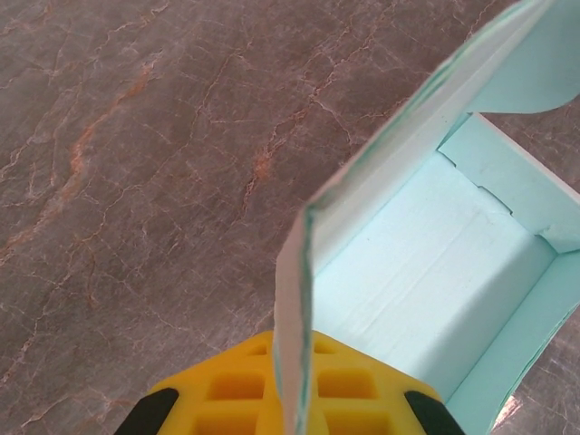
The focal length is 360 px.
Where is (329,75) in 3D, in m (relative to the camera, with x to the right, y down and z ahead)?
(0.031, -0.100, 0.250)

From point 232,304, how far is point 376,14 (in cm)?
23.8

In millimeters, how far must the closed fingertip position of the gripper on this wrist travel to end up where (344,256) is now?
121

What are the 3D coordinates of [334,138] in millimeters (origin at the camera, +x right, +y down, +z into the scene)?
(33, -53, 236)

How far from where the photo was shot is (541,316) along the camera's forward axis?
0.194 meters

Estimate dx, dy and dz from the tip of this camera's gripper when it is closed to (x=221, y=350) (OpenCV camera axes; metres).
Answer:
(-0.036, 0.037, 0.100)

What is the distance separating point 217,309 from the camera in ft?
0.654

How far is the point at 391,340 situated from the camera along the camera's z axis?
7.81 inches

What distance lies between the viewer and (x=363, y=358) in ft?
0.245

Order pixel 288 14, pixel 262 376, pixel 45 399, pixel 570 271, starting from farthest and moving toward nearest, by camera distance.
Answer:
pixel 288 14
pixel 570 271
pixel 45 399
pixel 262 376

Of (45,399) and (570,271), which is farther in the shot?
(570,271)

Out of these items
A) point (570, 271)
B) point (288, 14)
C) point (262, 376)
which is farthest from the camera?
point (288, 14)

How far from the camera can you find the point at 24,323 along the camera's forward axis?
189 mm

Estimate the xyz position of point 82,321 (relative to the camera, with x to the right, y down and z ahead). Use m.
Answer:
(-0.110, 0.056, 0.192)

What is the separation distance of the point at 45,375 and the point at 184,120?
16.3 centimetres

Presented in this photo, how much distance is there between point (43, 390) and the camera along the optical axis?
181 millimetres

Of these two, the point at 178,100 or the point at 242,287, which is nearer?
the point at 242,287

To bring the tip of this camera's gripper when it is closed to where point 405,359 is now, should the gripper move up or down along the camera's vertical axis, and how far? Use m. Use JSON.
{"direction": "down", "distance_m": 0.044}

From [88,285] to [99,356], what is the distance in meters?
0.039

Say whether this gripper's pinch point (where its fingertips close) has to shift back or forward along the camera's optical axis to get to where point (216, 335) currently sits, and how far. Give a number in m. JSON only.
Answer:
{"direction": "forward", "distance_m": 0.102}

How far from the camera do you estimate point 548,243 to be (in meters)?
0.217

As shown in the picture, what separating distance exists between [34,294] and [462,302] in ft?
0.790

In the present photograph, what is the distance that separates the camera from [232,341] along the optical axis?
195mm

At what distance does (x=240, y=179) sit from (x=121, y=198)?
72mm

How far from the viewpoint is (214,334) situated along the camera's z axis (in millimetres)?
195

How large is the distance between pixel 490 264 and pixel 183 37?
0.824ft

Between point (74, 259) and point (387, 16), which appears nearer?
point (74, 259)
